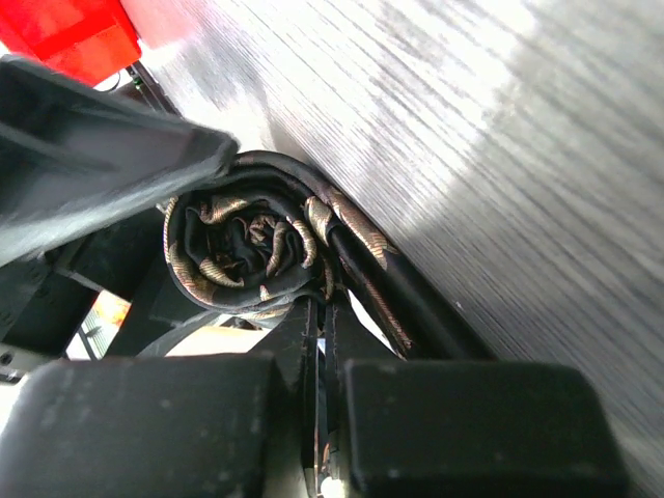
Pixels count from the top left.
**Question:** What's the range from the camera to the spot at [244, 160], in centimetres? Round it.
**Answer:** 14 cm.

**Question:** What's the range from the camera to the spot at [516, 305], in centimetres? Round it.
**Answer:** 7 cm.

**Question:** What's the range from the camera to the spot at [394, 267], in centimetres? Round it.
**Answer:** 10 cm.

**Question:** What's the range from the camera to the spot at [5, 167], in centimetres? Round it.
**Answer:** 12 cm.

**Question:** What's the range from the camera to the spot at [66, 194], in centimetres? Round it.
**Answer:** 12 cm.

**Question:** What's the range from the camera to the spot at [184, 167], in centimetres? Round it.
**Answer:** 12 cm.

